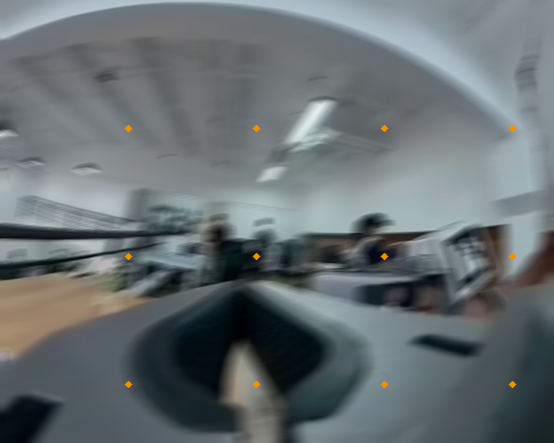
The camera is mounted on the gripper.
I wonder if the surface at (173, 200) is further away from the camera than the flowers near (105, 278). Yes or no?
yes
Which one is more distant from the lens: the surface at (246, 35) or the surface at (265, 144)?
the surface at (265, 144)
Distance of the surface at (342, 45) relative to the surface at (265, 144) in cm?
410 cm
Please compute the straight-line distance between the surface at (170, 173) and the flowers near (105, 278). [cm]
585 cm
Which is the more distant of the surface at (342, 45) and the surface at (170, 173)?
the surface at (170, 173)
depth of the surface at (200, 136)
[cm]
462 cm
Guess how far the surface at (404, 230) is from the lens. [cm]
277 cm
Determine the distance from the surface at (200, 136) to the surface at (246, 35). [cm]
456 cm
